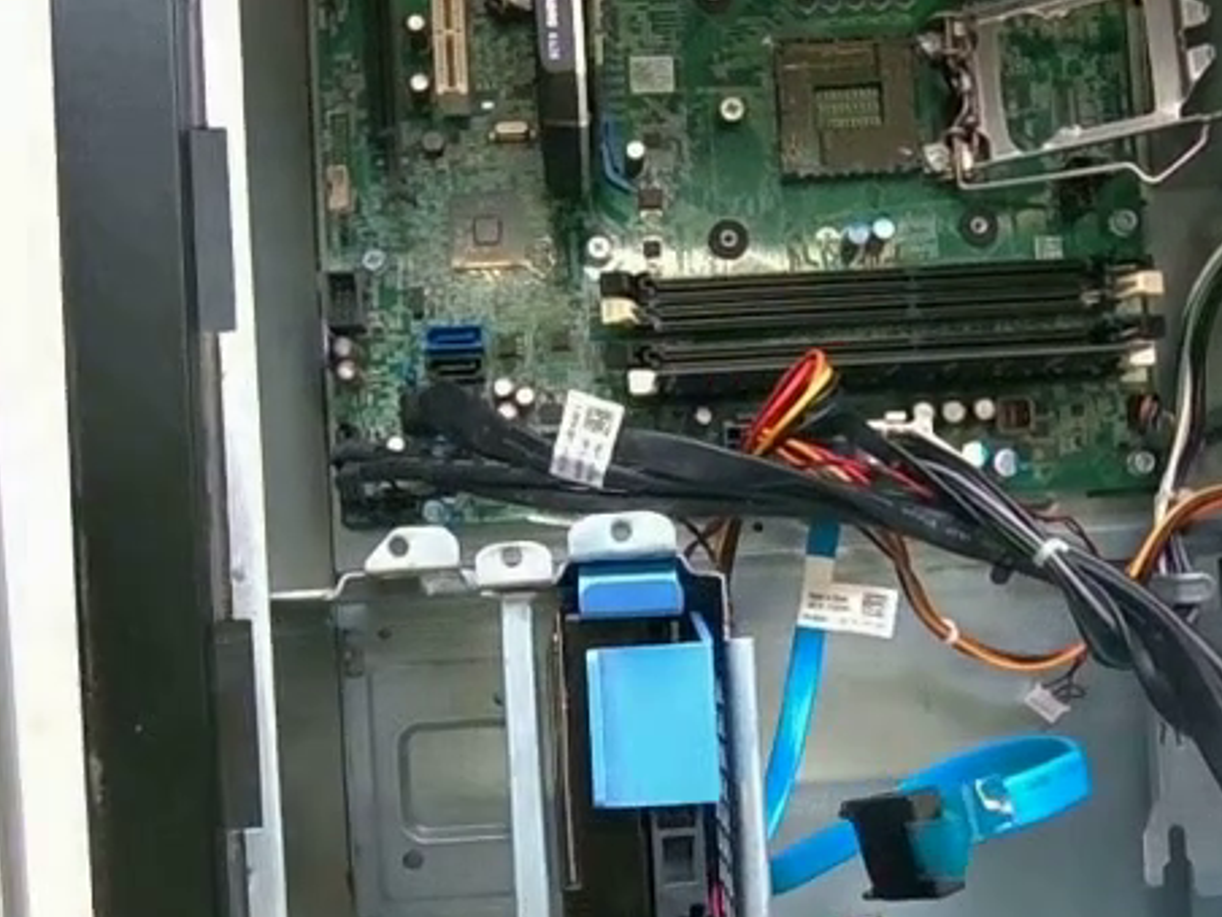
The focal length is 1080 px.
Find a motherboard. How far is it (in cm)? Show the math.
Position in the image: (633, 169)
Edges: (320, 202), (1142, 202)
Apparent span = 1142 - 320 = 822 px
True span: about 24.5 cm
Distance = focal length * true span / apparent span = 1080 * 24.5 / 822 = 32.2 cm
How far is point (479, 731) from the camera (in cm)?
32.9
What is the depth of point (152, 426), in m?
0.158
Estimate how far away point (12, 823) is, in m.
0.332
